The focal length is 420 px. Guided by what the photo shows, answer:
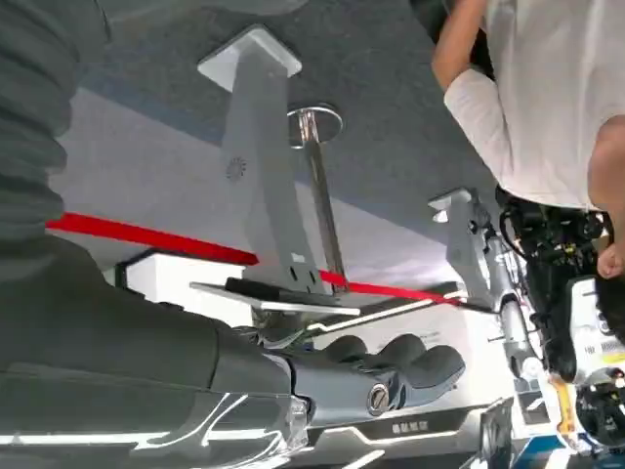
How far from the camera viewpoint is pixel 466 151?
285.1 cm

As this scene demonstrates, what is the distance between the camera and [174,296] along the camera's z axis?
3685 mm

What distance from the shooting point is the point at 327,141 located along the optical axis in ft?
7.925

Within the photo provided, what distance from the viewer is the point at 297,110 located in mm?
2091

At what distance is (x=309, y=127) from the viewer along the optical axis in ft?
6.844

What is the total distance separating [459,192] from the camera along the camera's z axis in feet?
11.309

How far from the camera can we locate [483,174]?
327.2 cm
